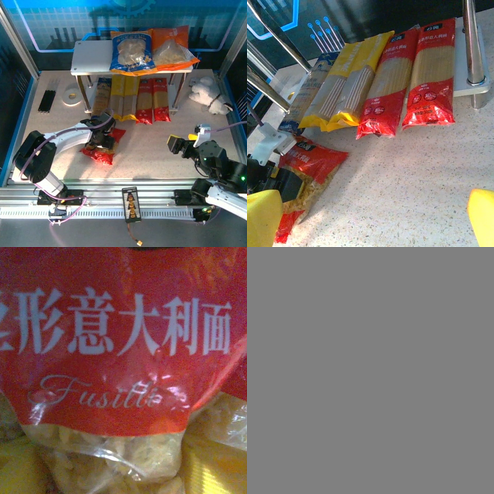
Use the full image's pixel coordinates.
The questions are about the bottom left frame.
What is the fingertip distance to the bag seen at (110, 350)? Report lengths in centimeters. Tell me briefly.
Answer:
Roughly 5.5 centimetres.
